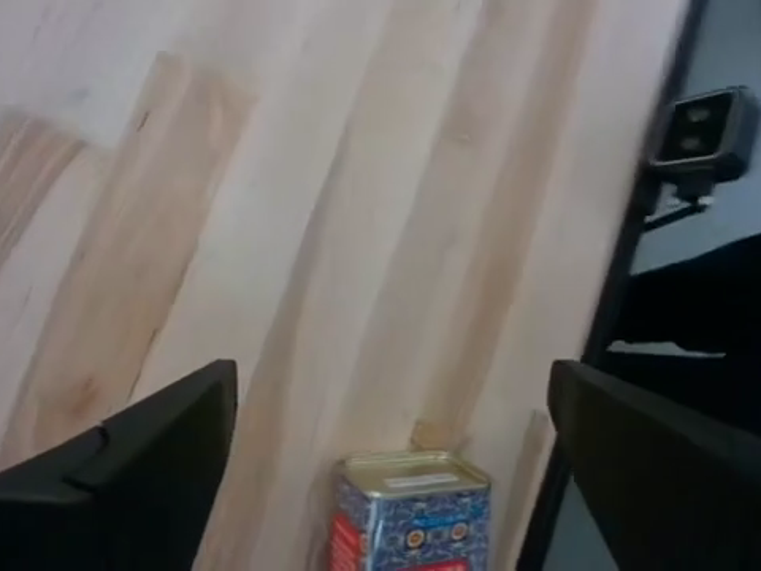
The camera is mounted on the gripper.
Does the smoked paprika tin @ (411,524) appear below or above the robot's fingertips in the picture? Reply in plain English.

In the picture, the smoked paprika tin @ (411,524) is below the robot's fingertips.

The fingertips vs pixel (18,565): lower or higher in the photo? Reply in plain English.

In the photo, the fingertips appear higher than pixel (18,565).

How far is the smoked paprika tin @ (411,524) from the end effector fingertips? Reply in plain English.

The gap is 13.4 cm.

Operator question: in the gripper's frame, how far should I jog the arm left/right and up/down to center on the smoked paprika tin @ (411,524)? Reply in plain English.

It's 1.5 cm to the right and 11.1 cm down in the gripper's frame.

